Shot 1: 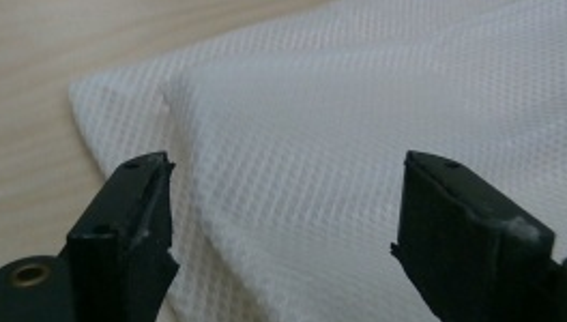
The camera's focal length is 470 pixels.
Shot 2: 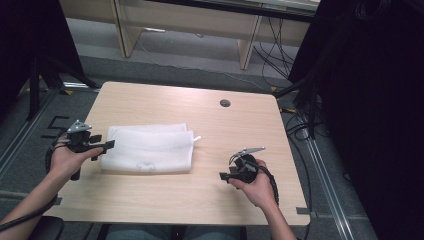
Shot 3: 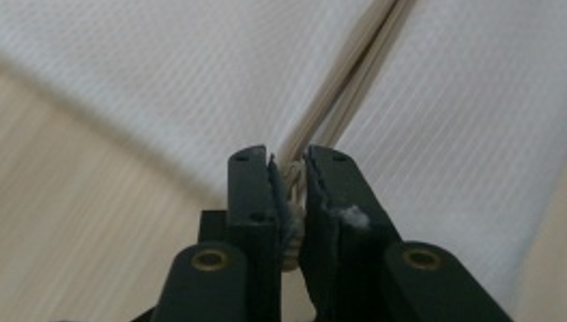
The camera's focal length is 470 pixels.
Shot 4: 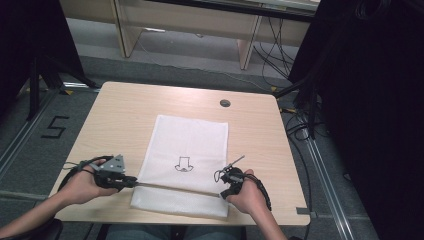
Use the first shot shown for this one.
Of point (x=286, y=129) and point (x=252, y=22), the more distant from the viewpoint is point (x=252, y=22).
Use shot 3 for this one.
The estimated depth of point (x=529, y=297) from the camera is 15.0 cm.
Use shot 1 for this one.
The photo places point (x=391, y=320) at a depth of 16.3 cm.
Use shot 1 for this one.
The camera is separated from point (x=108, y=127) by 18.7 cm.
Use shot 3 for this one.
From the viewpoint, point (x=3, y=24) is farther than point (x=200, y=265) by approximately 9.7 cm.
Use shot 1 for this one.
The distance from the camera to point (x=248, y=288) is 15.9 cm.
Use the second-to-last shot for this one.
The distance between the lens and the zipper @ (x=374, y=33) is 17.8 cm.
